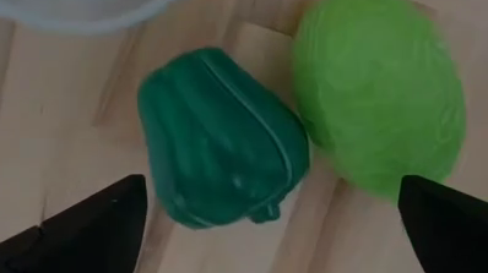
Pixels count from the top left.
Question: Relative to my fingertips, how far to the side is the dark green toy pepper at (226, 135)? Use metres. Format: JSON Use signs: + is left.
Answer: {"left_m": 0.013}

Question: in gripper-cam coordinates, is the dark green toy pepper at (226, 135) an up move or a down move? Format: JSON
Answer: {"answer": "up"}

